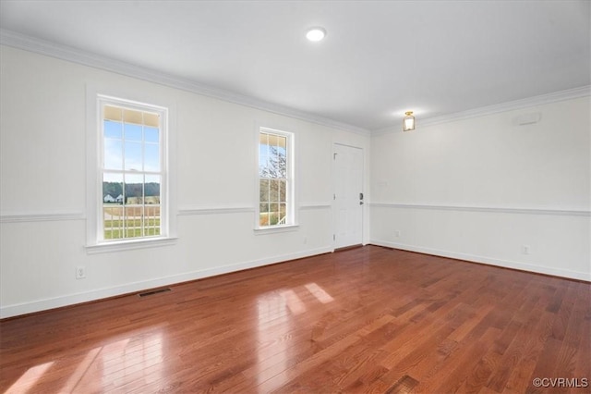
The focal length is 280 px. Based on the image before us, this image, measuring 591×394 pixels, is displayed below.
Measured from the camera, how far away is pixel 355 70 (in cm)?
336

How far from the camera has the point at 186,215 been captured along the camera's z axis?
3.75 m

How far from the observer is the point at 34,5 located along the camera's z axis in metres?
2.24

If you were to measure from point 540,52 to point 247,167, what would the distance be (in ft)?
12.2

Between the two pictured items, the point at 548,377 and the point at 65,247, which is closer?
the point at 548,377

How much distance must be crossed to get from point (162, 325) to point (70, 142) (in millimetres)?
2093

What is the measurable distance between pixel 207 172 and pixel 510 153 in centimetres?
469

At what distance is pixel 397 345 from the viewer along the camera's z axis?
2258mm

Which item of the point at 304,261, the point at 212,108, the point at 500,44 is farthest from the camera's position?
the point at 304,261

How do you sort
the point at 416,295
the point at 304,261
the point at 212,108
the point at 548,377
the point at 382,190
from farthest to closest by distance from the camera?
the point at 382,190 > the point at 304,261 > the point at 212,108 > the point at 416,295 > the point at 548,377

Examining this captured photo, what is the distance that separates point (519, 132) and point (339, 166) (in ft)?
9.80

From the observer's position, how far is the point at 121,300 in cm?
313

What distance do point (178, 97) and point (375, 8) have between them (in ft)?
8.49

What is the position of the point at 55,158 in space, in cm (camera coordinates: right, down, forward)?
(-242, -39, 287)

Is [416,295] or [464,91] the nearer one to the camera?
[416,295]

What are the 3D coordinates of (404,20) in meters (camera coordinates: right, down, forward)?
(0.92, -1.48, 2.39)

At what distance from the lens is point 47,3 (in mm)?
2221

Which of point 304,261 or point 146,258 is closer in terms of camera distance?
point 146,258

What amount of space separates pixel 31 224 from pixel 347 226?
5.00m

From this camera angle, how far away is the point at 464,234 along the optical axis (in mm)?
5023

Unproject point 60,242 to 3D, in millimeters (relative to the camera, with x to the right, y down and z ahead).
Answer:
(-2398, 466, 2893)

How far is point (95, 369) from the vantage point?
1929mm

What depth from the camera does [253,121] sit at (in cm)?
444
